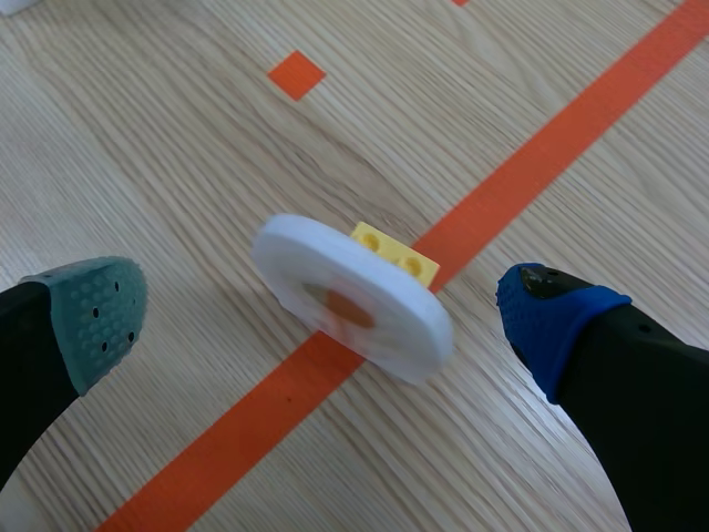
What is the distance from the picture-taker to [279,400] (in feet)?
0.490

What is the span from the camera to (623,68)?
0.195m

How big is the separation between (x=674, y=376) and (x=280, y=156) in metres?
0.153

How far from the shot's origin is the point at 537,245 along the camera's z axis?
16.8 cm

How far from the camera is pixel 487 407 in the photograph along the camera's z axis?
0.150 meters

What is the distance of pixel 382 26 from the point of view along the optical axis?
0.201 m

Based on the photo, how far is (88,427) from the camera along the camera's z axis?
146mm

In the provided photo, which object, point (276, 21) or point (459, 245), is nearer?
point (459, 245)

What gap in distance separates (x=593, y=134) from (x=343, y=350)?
0.459ft

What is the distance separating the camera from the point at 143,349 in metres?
0.154

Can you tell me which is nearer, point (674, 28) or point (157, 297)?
point (157, 297)

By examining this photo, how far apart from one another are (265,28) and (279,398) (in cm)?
16.5

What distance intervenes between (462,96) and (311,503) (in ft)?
0.558

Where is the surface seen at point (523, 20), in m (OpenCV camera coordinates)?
(0.077, -0.116, 0.203)

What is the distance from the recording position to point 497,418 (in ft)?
0.488

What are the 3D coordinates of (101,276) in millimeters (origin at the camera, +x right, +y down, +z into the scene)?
(-58, 3, 96)

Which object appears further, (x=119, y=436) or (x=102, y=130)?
(x=102, y=130)
